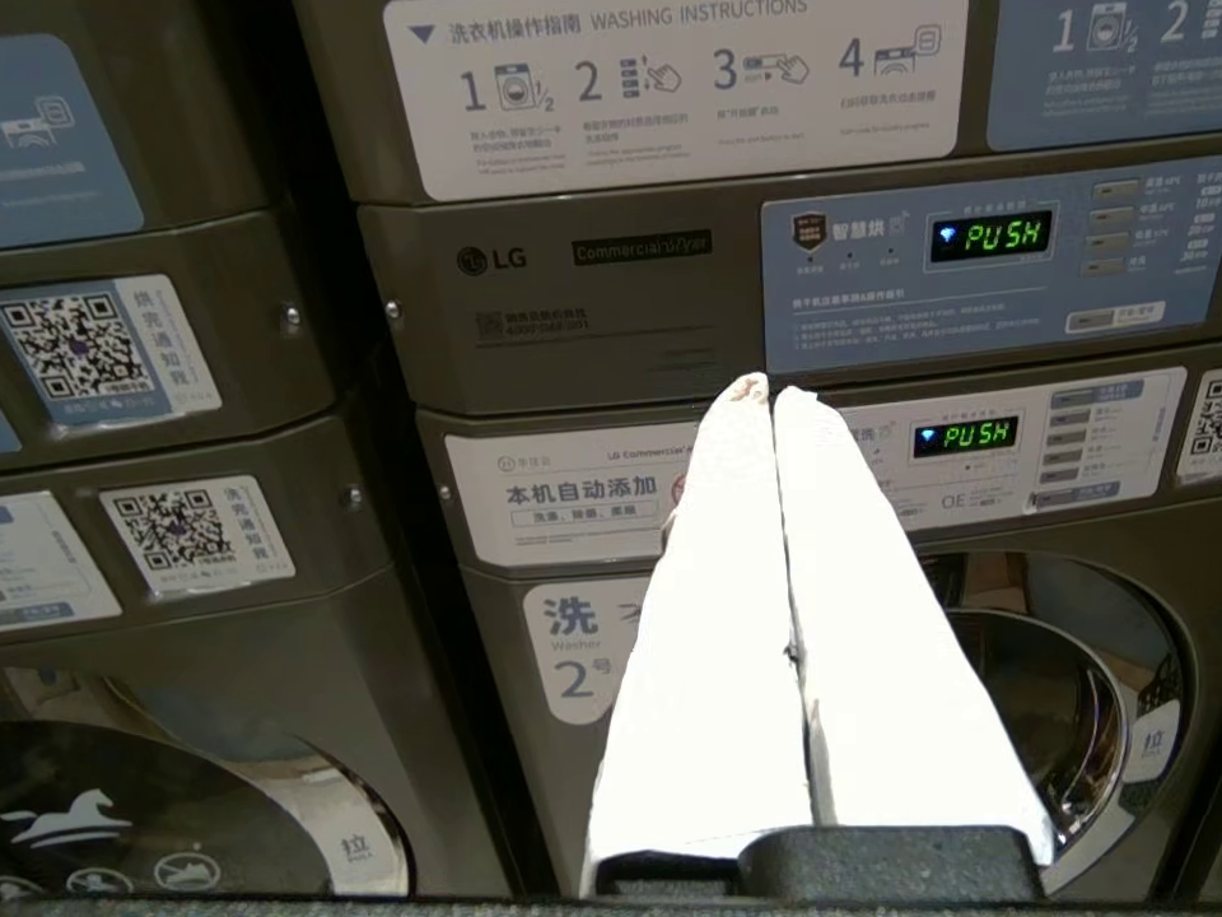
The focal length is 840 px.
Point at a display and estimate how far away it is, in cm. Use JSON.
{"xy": [1007, 233], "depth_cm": 47.2}
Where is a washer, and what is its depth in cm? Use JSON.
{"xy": [1081, 517], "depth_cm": 59.2}
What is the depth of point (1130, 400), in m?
0.541
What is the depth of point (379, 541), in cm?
59.2
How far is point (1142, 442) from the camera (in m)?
0.562
